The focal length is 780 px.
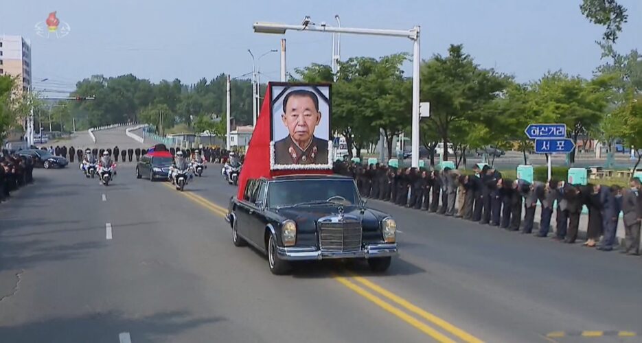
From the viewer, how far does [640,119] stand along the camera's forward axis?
32.6 m

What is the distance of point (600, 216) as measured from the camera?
1596 cm

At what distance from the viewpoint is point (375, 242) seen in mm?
11656

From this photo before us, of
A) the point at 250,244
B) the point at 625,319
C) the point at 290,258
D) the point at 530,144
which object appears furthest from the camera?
the point at 530,144

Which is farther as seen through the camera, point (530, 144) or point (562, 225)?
point (530, 144)

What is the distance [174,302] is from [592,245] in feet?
31.3

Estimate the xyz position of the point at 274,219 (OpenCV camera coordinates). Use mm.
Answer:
(-710, 726, 11930)

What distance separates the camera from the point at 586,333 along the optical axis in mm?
8344

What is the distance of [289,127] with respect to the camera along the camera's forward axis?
17516mm

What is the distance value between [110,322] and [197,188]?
85.2 feet

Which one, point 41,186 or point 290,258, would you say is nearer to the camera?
point 290,258

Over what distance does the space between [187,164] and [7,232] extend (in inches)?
594

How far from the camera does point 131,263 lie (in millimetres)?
13445

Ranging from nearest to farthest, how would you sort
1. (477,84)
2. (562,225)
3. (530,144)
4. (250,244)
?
(250,244) → (562,225) → (477,84) → (530,144)

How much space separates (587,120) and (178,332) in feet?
128

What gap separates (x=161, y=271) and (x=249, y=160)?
257 inches

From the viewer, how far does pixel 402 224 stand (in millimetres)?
20125

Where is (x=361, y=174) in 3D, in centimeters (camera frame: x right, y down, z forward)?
(160, 12, 3100)

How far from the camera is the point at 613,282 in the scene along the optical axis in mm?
11805

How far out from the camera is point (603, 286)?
37.3 feet

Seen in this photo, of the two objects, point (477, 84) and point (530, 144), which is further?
point (530, 144)

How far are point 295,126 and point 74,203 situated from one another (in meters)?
12.5

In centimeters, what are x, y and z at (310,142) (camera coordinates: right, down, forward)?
(-24, -67, 1798)
